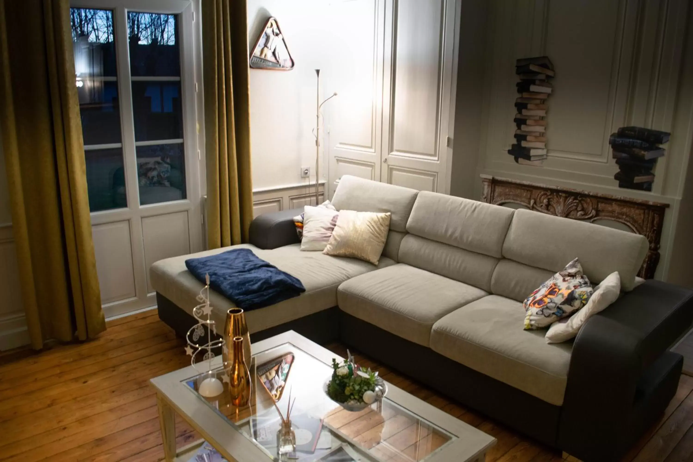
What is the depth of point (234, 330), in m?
2.164
